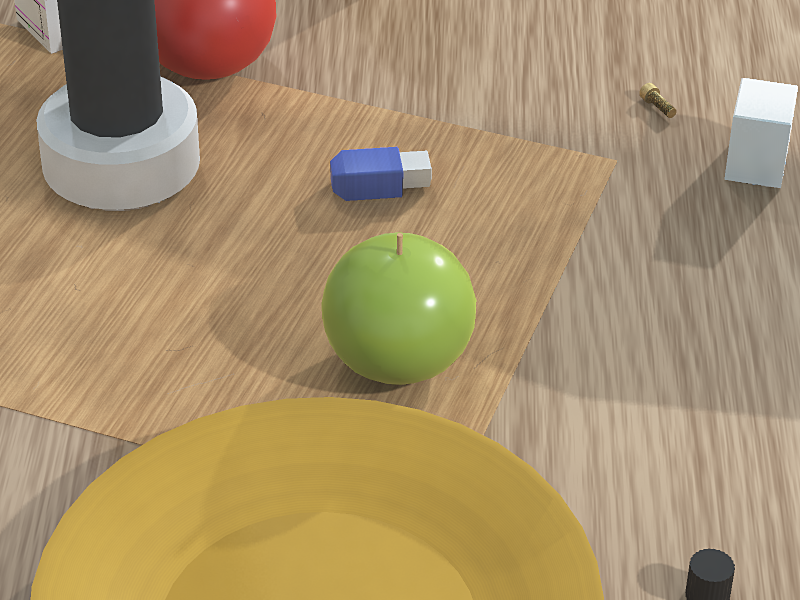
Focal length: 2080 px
quick q: the cap at (x=710, y=576) farther from cam than the block at (x=760, y=132)? Answer yes or no.
=> No
What depth does the camera see the bolt at (x=655, y=98) at (cm)? Tell me briefly.
=> 107.4 centimetres or so.
What is the depth value of the plug at (x=378, y=173) (cm)? Tell me briefly.
=> That's 100.7 centimetres.
For this image, determine the depth of the surface at (x=57, y=152). (in cm) Tell me briefly.
=> The surface at (x=57, y=152) sits about 99.2 centimetres away.
Can you tell me whether the surface at (x=354, y=478) or the surface at (x=188, y=139) is closer to the camera? Tell me briefly.
=> That's the surface at (x=354, y=478).
Could you tell me how far apart the cap at (x=710, y=576) and the plug at (x=378, y=173) really are (cm)? Tell me briefly.
=> 29.1 centimetres
